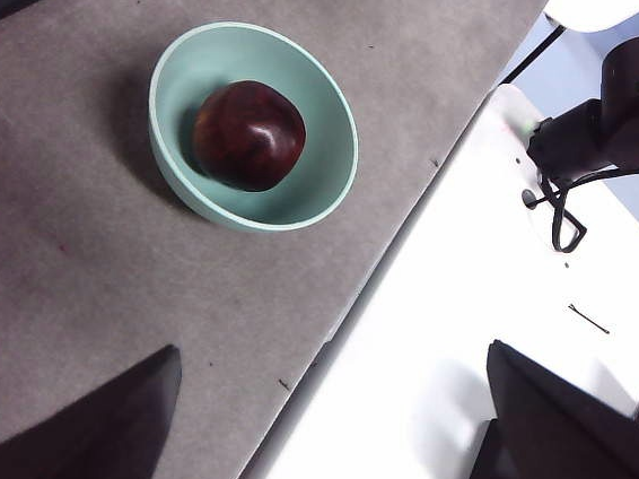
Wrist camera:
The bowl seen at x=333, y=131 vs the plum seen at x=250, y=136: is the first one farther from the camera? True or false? true
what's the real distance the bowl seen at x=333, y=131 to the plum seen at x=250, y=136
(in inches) My estimate is 2.6 inches.
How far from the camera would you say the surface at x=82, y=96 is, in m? Approximately 0.289 meters.
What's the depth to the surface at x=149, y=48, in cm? Close to 31.7 centimeters.
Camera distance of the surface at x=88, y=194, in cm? The surface at x=88, y=194 sits about 27.7 centimeters away.
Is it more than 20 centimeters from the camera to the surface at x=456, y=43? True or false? true
